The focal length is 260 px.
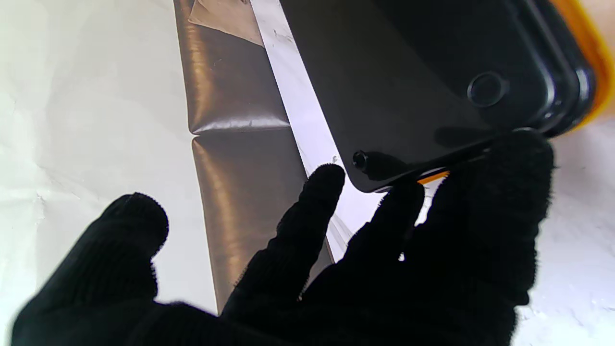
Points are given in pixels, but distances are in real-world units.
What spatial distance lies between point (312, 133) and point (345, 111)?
0.296 metres

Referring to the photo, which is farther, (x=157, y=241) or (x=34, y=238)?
(x=34, y=238)

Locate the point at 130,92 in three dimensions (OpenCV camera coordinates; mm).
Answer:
(-285, -140, 426)

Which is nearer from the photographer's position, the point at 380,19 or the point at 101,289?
the point at 101,289

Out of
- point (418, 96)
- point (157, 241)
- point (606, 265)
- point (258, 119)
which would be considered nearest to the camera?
point (157, 241)

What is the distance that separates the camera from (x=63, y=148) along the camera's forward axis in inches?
14.24

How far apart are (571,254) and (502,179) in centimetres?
12.4

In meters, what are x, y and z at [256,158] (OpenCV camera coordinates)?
(-0.084, -0.033, 0.458)

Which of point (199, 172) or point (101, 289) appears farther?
point (199, 172)

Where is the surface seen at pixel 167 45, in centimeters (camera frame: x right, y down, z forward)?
(-25.7, -24.8, 49.0)

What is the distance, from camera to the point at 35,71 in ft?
1.269

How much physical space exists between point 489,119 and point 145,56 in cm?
54.9

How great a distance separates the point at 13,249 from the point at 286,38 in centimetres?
47.7

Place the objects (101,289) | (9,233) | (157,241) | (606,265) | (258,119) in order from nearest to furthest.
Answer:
(101,289), (157,241), (606,265), (9,233), (258,119)

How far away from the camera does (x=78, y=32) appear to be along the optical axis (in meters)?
0.434

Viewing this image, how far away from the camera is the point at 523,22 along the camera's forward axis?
7.0 centimetres

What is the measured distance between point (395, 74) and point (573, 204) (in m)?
0.121

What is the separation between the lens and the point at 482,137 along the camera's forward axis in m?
0.082

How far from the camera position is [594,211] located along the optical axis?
12.6cm

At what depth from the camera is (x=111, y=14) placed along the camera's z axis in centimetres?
47.1

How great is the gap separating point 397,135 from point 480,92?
1.31 inches

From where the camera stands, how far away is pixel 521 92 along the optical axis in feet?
0.238

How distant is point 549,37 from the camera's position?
6.7 cm
